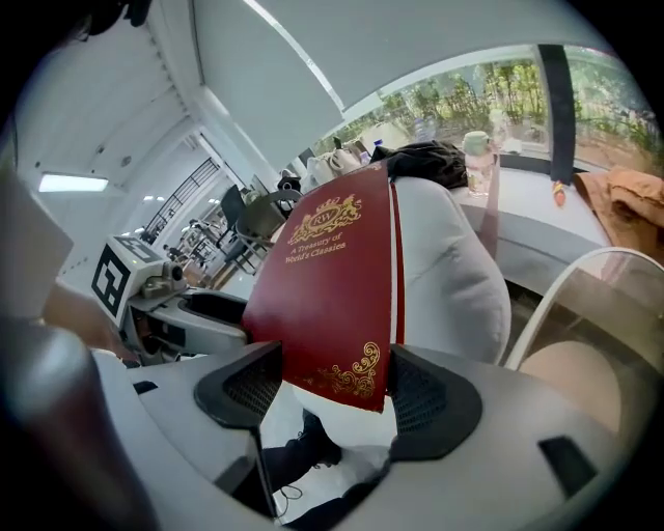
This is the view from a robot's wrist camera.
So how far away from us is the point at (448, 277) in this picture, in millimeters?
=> 271 mm
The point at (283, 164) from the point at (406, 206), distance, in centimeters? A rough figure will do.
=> 182 cm
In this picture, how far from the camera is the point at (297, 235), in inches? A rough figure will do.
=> 6 in
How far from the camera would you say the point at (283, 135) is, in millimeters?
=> 1098 mm
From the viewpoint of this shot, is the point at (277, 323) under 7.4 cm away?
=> no
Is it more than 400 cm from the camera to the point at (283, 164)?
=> no
